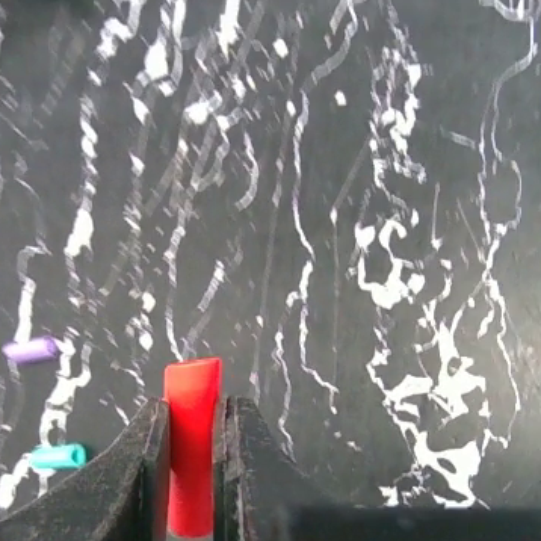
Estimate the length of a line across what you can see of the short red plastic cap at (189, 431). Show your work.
Physical size ~ 4.0 cm
Edges: (184, 537), (193, 360)
Apparent size = sqrt((193 - 184)**2 + (537 - 360)**2) = 177 px
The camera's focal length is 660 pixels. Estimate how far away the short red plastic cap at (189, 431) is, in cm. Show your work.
Depth = focal length * physical size / apparent size = 660 * 4.0 / 177 = 14.9 cm
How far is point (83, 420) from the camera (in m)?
0.373
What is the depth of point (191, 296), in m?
0.351
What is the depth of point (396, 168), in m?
0.309
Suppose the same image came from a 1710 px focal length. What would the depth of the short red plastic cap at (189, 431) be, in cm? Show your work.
Depth = focal length * physical size / apparent size = 1710 * 4.0 / 177 = 38.6 cm
